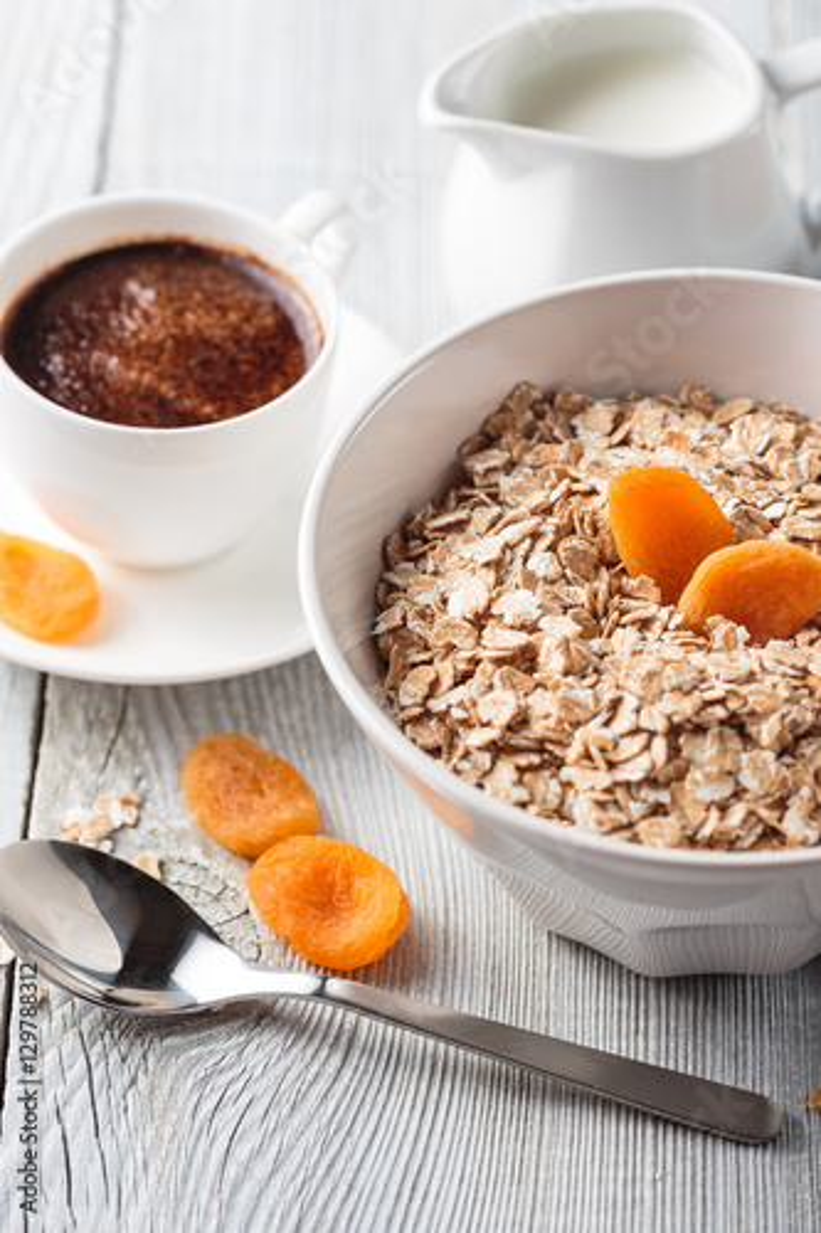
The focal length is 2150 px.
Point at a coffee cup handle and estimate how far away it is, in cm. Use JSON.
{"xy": [324, 230], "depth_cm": 61.3}
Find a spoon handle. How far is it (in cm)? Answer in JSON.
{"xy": [570, 1061], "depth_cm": 48.4}
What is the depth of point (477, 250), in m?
0.610
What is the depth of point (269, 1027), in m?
0.502
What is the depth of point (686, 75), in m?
0.615
